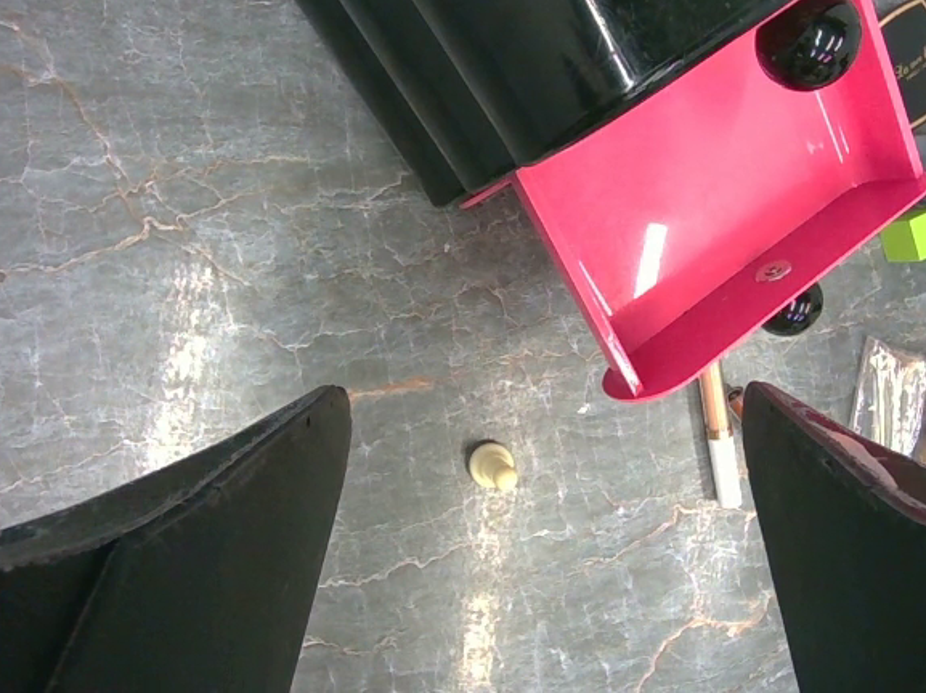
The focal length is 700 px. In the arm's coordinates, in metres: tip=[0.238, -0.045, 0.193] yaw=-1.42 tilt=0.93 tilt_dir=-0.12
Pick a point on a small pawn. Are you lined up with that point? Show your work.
Small pawn: pixel (491, 459)
Going straight down, the gripper lands at: (410, 349)
Gap right in the image ≈ 0.036 m
Gap up in the image ≈ -0.053 m
Image right, in the arm's axes = (cos(yaw), sin(yaw)) = (cos(-1.42), sin(-1.42)) = (0.150, -0.989)
Image up, in the arm's axes = (-sin(yaw), cos(yaw)) = (0.989, 0.150)
Move = gap right · image right + gap up · image up = 0.036 · (0.150, -0.989) + (-0.053) · (0.989, 0.150) = (-0.047, -0.044) m
New position = tip + move = (0.238, -0.045) + (-0.047, -0.044) = (0.191, -0.089) m
Distance to move = √((-0.047)² + (-0.044)²) = 0.064 m
Lined up (within 0.02 m)? 0.064 ≥ 0.02, so no
